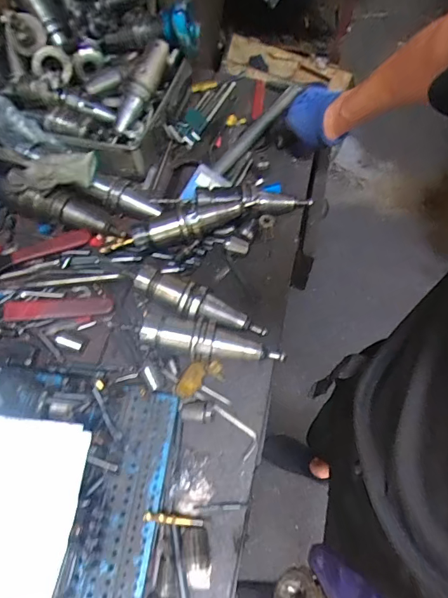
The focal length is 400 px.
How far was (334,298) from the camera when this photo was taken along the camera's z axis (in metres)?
1.461

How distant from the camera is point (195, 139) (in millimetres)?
742

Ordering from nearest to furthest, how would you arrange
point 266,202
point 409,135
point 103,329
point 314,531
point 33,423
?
point 33,423, point 103,329, point 266,202, point 314,531, point 409,135

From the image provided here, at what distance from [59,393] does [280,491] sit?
35.81 inches

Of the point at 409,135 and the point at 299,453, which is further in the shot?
the point at 409,135

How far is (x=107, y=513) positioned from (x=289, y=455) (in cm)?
86.6

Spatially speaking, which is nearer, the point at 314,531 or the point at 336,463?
the point at 336,463

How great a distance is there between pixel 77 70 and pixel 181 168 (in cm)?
24.4

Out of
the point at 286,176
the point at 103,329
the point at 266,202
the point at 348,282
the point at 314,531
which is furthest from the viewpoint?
the point at 348,282

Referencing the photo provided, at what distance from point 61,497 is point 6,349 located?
0.839 feet

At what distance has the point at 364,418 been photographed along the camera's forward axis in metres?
0.388

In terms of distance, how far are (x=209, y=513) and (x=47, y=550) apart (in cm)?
18.3

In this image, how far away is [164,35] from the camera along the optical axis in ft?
2.250

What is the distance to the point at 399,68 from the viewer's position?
0.512m

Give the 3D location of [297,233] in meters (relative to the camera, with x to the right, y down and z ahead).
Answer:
(0.121, -0.107, 0.668)

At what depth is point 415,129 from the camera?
5.506 ft

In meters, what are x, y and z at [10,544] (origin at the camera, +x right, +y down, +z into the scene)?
(-0.186, 0.214, 0.349)

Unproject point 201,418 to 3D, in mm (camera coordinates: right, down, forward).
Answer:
(-28, 150, 507)

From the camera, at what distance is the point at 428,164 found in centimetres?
171.8

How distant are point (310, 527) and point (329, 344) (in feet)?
1.879

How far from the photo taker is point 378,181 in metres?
1.707

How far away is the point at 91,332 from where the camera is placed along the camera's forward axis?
1.903 ft

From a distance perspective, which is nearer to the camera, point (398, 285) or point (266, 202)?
point (266, 202)
